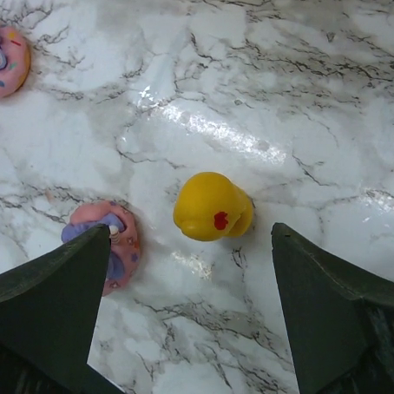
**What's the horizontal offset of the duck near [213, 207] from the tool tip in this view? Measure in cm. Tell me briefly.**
Maybe 1.1 cm right.

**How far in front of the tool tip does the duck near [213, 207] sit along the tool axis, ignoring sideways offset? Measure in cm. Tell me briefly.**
2.2 cm in the pointing direction.

